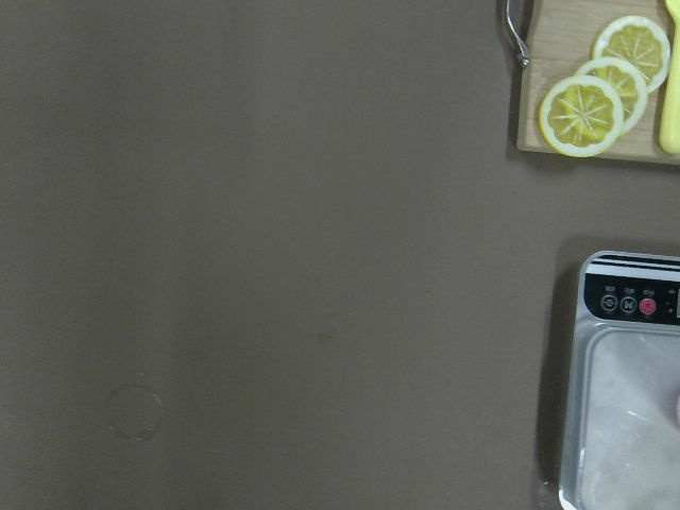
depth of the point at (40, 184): 38.1 centimeters
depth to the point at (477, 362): 38.8 centimeters
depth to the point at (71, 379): 38.7 centimeters
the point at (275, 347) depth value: 38.8 centimeters
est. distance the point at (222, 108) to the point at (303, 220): 10.5 centimeters
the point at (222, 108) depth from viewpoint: 38.0 centimeters
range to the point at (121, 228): 38.3 centimeters
